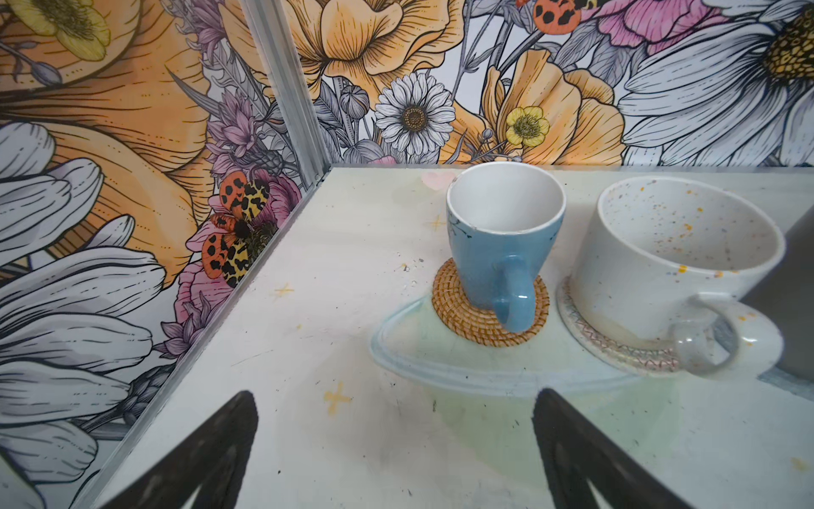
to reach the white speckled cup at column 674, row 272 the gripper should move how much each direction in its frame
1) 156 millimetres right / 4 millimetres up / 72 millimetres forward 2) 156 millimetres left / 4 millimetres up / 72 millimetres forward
1)
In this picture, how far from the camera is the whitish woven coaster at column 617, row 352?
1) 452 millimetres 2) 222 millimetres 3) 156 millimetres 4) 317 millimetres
2)
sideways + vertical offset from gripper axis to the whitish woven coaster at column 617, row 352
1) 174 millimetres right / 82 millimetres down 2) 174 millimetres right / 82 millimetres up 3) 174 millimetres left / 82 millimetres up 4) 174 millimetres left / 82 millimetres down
1)
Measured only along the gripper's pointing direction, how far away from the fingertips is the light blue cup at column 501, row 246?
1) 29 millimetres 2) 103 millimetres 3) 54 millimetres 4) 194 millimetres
2)
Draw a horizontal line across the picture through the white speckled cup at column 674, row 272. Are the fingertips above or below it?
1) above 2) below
2)
